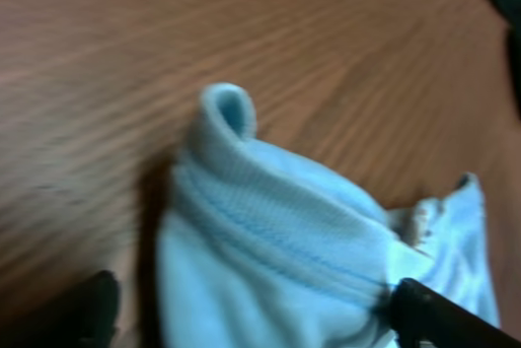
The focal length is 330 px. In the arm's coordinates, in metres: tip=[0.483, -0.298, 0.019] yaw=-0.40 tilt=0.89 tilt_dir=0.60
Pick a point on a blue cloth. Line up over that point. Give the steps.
Blue cloth: at (287, 255)
Where the gripper would land: (254, 290)
Error right in the image ~ 0.006 m
Error up in the image ~ 0.010 m
Image right, in the arm's axes = (cos(yaw), sin(yaw)) = (cos(-0.40), sin(-0.40)) = (0.921, -0.389)
Image up, in the arm's axes = (-sin(yaw), cos(yaw)) = (0.389, 0.921)
Move = error right * image right + error up * image up = 0.006 * (0.921, -0.389) + 0.010 * (0.389, 0.921) = (0.009, 0.007) m
New position = tip + move = (0.483, -0.298) + (0.009, 0.007) = (0.492, -0.291) m
Distance to move = sqrt(0.009**2 + 0.007**2) = 0.011 m
Lined up before the move (within 0.02 m)? 0.011 < 0.02, so yes
